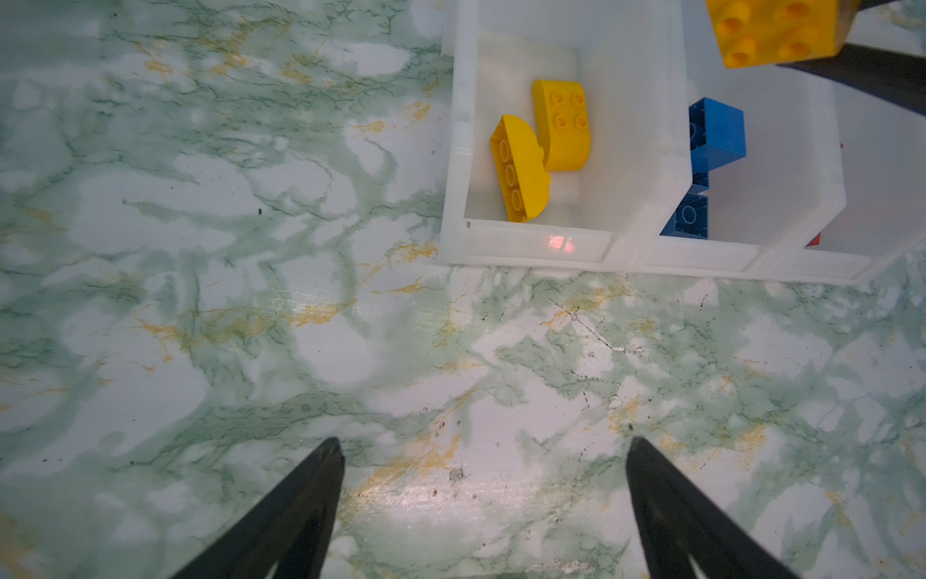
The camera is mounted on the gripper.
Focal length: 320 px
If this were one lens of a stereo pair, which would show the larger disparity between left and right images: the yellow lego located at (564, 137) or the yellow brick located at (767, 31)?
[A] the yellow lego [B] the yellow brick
B
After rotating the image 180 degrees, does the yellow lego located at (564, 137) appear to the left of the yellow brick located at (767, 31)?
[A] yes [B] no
B
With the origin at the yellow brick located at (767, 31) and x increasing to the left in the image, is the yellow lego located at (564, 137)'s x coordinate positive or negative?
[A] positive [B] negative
A
